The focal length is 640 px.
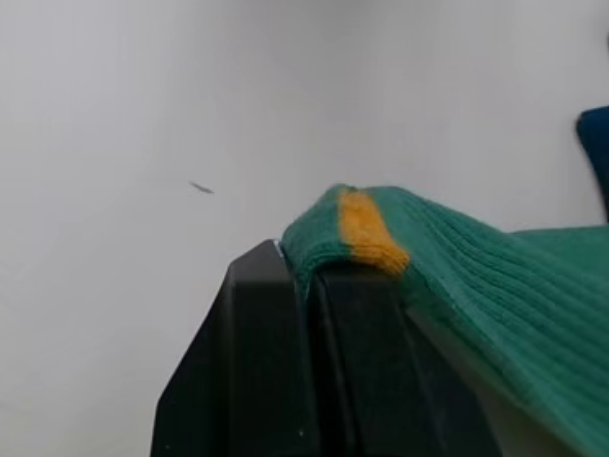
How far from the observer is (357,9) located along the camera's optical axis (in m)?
0.205

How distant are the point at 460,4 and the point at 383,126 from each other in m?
0.068

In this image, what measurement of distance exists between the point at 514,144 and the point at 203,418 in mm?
169

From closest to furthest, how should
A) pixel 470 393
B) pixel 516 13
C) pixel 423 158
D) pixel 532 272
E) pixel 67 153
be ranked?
pixel 470 393, pixel 532 272, pixel 67 153, pixel 423 158, pixel 516 13

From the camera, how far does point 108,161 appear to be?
154mm

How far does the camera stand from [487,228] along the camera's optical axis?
12.4 cm

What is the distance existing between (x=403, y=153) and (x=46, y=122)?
0.328ft

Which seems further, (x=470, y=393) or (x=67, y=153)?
(x=67, y=153)

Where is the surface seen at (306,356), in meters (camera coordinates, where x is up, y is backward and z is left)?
(-0.013, -0.067, 0.000)

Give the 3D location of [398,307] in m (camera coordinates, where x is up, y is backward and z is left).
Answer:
(-0.009, -0.073, -0.010)

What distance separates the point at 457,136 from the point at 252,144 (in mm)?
68

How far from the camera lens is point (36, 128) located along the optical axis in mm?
150

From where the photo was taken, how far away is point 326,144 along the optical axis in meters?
0.179

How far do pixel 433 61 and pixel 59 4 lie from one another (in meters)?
0.117

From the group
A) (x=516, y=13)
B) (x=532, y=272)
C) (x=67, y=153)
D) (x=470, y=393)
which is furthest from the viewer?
(x=516, y=13)

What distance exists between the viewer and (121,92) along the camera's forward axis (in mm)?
161

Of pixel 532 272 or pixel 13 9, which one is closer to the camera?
pixel 532 272

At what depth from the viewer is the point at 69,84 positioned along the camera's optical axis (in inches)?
6.19

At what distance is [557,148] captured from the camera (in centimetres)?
21.6

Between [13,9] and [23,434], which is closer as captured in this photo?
[23,434]

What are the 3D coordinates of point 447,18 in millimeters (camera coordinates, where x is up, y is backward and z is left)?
(71, -219, -49)

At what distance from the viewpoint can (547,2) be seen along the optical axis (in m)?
0.244

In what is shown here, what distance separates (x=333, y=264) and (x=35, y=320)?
0.084 metres
